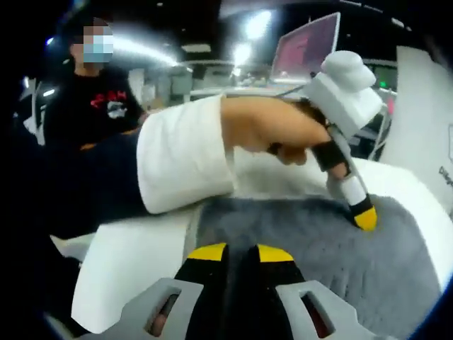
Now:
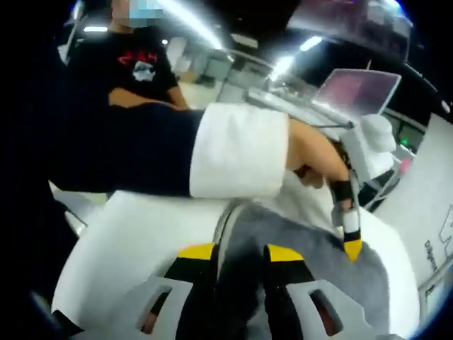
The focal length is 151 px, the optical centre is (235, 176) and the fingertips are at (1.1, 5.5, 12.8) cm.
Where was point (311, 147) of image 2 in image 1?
[267, 120]
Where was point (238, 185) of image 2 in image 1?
[186, 190]
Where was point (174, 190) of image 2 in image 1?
[134, 212]
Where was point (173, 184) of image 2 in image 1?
[131, 206]
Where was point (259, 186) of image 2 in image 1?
[205, 184]
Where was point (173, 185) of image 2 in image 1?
[132, 207]
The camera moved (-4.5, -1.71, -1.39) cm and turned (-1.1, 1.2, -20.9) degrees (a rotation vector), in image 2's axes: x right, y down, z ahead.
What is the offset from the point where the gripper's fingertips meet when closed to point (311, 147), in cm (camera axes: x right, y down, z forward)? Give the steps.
Match in image 1: (267, 120)
Lens distortion: too large to triangulate
Depth: about 15.3 cm
Right of the camera: about 8.6 cm
Down from the camera: about -3.3 cm
Offset = (right, down, depth) - fingertips = (8.6, -3.3, 15.3) - (1.1, 5.5, 12.8) = (7.5, -8.8, 2.5) cm
Between the fingers? no
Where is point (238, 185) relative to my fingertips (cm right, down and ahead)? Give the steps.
Match in image 1: (186, 190)
Lens distortion: small
Without the rotation = (186, 190) rotated by (1.1, -1.2, 20.9) degrees = (181, 168)
Shift in x = 181 - 238 = -57 px
Pixels from centre = 181 - 235 = -54 px
Depth = (focal length * move right - pixels from centre * move ahead) / shift = (151 * (-4.5) - (-54) * (-1.39)) / (-57) = (-679.5 - 75.06) / (-57) = -754.56 / (-57) = 13.2 cm
Right of the camera = (x - centre x) * depth / focal length = (238 - 235) * 13.2 / 151 = 0.3 cm
Down from the camera = (y - centre y) * depth / focal length = (185 - 176) * 13.2 / 151 = 0.8 cm
Offset = (right, down, depth) - fingertips = (0.3, 0.8, 13.2) - (1.1, 5.5, 12.8) = (-0.8, -4.7, 0.4) cm
Between the fingers? no
